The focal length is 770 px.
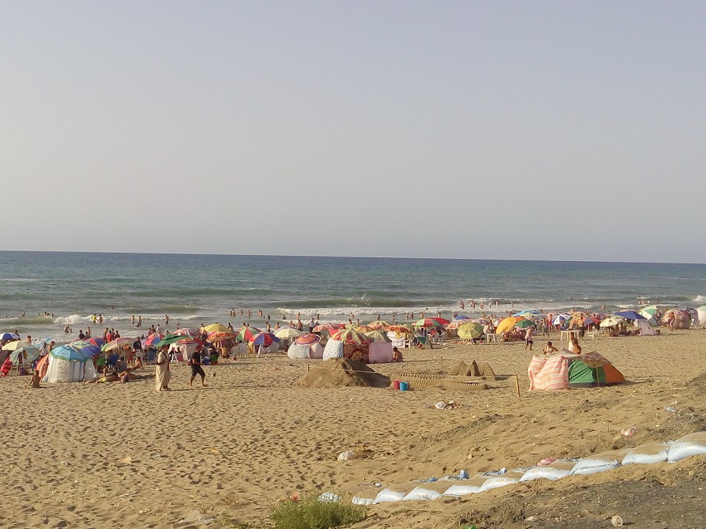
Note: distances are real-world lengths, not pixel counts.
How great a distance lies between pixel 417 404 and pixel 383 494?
910cm

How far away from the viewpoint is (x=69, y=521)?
948 centimetres

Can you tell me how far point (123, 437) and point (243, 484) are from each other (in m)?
4.65

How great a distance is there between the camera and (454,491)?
28.4 ft

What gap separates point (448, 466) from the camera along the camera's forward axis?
11.2 metres

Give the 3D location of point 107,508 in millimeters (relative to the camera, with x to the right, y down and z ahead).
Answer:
(-3278, 3268, 10005)

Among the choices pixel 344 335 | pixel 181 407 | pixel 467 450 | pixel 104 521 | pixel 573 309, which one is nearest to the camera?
pixel 104 521

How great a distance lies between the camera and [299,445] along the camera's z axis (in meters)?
14.0

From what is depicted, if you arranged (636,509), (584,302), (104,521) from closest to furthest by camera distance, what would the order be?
(636,509), (104,521), (584,302)

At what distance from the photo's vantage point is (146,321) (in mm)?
46129

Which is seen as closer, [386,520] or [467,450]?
[386,520]

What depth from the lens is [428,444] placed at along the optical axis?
513 inches

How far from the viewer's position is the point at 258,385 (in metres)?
21.9

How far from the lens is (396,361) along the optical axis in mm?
28134

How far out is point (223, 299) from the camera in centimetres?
6388

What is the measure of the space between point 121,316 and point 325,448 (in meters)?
37.7

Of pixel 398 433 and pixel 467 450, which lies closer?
pixel 467 450

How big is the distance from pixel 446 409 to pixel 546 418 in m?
4.62

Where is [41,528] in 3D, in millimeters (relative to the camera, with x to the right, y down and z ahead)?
(-3868, 3293, 9208)

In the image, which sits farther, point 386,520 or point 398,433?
point 398,433

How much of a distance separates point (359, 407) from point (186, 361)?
33.5 feet

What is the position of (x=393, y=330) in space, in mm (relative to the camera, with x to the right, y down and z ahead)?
(1726, 2956, 34507)

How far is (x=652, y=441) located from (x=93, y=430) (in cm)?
1071
